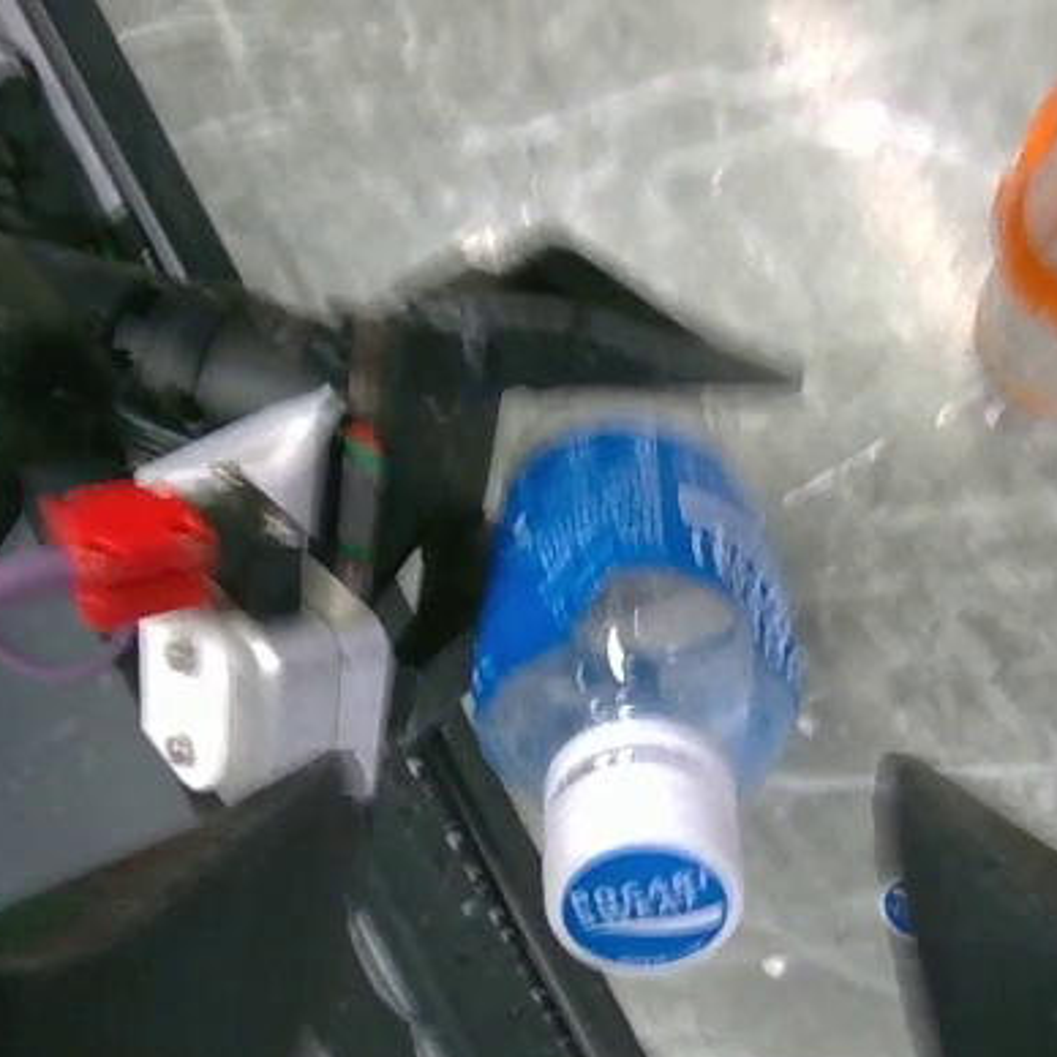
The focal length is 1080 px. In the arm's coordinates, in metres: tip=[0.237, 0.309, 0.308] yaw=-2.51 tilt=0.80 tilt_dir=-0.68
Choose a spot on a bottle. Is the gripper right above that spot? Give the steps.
Bottle: pixel (638, 679)
Where the gripper would land: (641, 761)
Gap right in the image: about -0.005 m
Gap up in the image: about 0.010 m
Image right, in the arm's axes = (cos(yaw), sin(yaw)) = (cos(-2.51), sin(-2.51)) = (-0.807, -0.590)
Image up, in the arm's axes = (-sin(yaw), cos(yaw)) = (0.590, -0.807)
Move = gap right * image right + gap up * image up = -0.005 * (-0.807, -0.590) + 0.010 * (0.590, -0.807) = (0.010, -0.005) m
Target = tip + move = (0.237, 0.309) + (0.010, -0.005) = (0.247, 0.304) m
Length of the move = sqrt(0.010^2 + (-0.005)^2) = 0.011 m
Lined up (within 0.02 m)? 0.011 < 0.02, so yes
